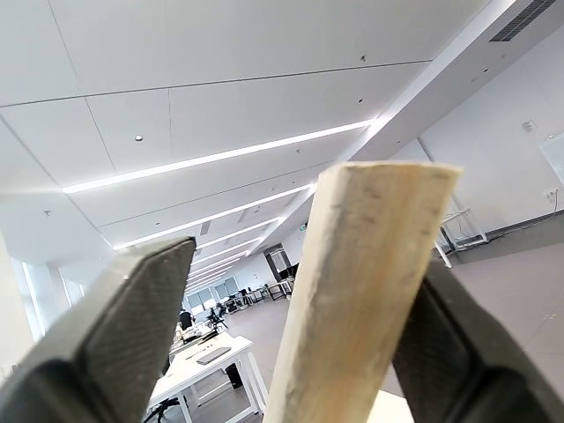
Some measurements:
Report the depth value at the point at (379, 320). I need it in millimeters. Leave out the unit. 65
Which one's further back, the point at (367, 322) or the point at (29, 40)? point at (29, 40)
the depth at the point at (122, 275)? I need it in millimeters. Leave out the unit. 65
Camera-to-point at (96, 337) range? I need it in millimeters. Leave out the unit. 55
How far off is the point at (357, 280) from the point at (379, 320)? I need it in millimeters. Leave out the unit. 11
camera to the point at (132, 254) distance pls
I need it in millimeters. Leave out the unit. 71
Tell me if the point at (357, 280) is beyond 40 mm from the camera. yes
